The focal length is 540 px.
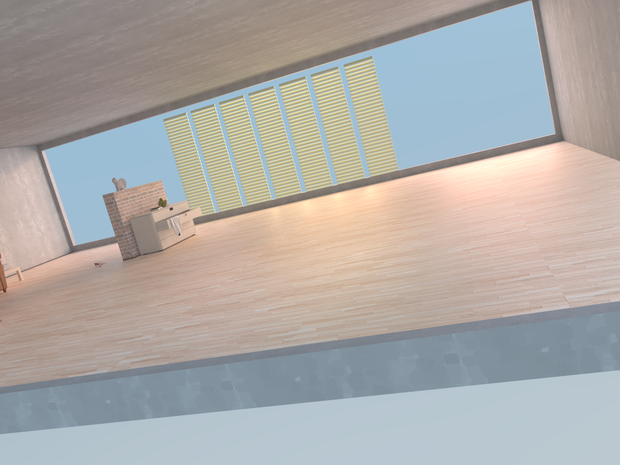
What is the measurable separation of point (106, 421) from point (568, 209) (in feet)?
12.0

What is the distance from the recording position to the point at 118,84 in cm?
747

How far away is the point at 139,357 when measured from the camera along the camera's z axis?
3.40m

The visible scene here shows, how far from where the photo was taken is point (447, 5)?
26.4 ft

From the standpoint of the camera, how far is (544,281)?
289cm

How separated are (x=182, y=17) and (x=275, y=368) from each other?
154 inches

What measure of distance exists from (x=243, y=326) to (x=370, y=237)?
6.88 ft

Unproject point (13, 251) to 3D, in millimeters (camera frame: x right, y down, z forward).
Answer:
(-5888, 378, 10646)

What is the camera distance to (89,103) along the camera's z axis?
27.4ft

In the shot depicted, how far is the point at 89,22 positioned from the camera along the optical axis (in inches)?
179

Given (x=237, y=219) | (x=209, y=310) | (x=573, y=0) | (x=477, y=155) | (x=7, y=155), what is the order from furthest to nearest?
1. (x=7, y=155)
2. (x=237, y=219)
3. (x=477, y=155)
4. (x=573, y=0)
5. (x=209, y=310)

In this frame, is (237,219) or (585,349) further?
(237,219)

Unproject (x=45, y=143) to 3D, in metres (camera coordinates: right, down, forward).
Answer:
(-5.75, -1.94, 11.67)

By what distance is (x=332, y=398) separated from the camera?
7.90 ft

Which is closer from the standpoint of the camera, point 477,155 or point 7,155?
point 477,155

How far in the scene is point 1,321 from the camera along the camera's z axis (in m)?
5.89

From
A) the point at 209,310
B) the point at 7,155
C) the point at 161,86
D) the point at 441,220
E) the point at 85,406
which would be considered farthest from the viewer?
the point at 7,155

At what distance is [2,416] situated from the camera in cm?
298

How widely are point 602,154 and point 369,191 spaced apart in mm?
3590

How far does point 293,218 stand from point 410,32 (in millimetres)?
3933

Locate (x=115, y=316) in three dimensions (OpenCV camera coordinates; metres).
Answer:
(-1.70, 0.74, 4.70)

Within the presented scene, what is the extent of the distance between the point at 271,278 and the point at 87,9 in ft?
8.55

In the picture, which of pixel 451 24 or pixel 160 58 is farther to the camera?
pixel 451 24
